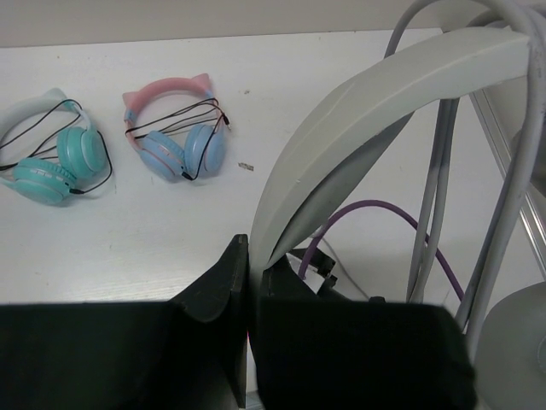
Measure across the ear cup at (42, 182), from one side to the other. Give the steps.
Actual span ≈ 6.6 cm
Edges: (35, 200), (50, 162)
Apparent span = √((50 − 35)² + (200 − 162)²) = 41 px
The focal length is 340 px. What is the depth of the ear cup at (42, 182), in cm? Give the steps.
Depth = focal length × actual span ÷ apparent span = 340 × 6.6 ÷ 41 = 54.7 cm
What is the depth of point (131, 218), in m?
0.585
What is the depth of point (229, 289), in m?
0.088
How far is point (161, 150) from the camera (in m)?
0.552
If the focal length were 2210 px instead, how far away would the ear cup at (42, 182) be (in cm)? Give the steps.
Depth = focal length × actual span ÷ apparent span = 2210 × 6.6 ÷ 41 = 355.8 cm
